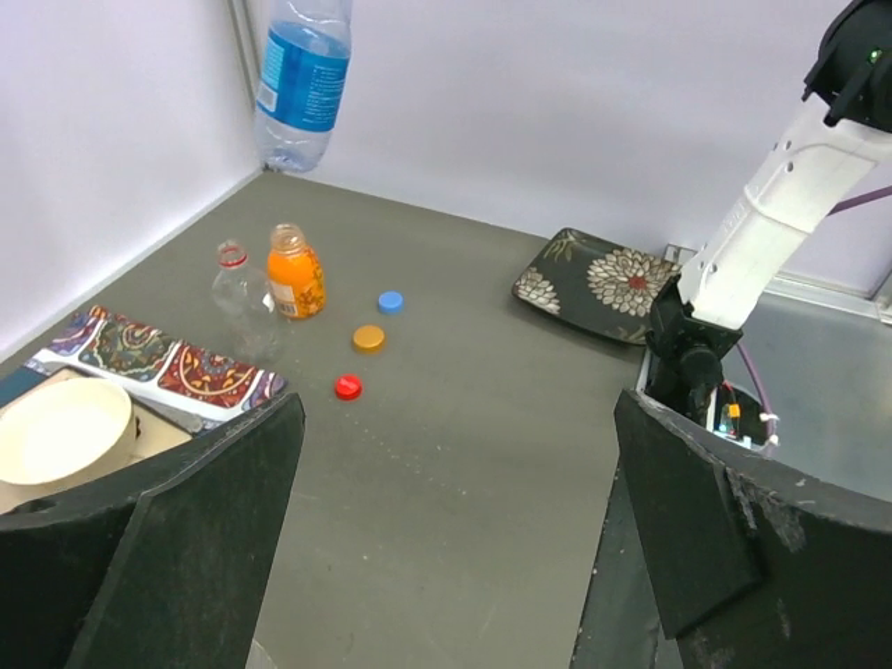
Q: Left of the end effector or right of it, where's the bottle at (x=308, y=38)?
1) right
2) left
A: 2
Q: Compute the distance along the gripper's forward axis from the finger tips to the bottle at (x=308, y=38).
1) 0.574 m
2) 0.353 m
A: 2
